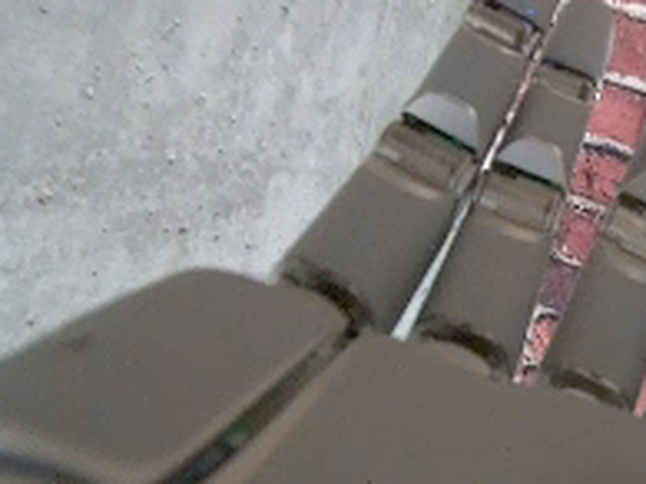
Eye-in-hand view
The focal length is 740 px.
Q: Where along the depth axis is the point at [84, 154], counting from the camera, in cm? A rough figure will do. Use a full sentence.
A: The point at [84, 154] has a depth from the camera of 53 centimeters.
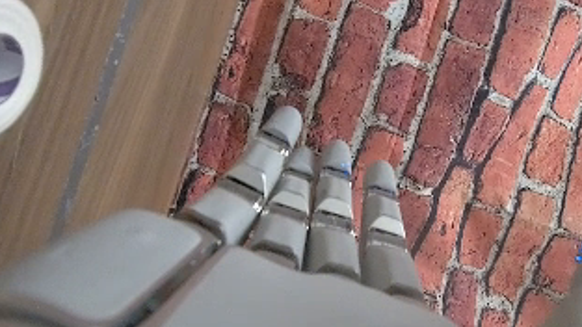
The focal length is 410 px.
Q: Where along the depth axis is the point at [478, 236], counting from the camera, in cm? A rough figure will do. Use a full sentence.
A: The point at [478, 236] has a depth from the camera of 59 centimeters.
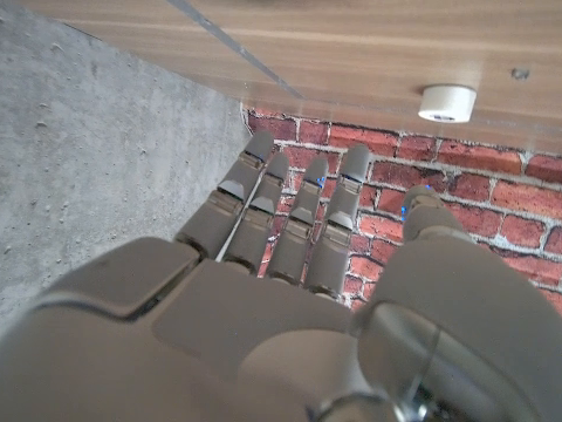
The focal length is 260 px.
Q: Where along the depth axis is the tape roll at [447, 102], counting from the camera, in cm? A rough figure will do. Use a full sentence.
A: The tape roll at [447, 102] has a depth from the camera of 27 centimeters.
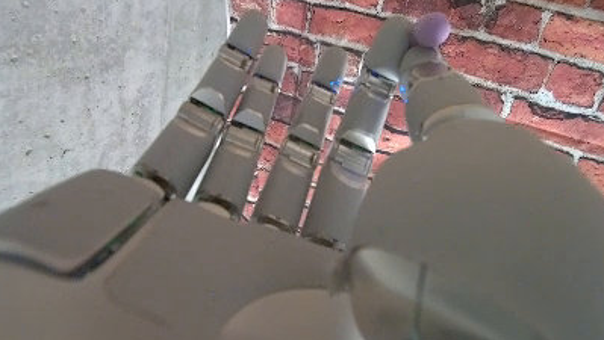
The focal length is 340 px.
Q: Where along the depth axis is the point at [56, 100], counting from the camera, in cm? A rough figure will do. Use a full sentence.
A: The point at [56, 100] has a depth from the camera of 45 centimeters.
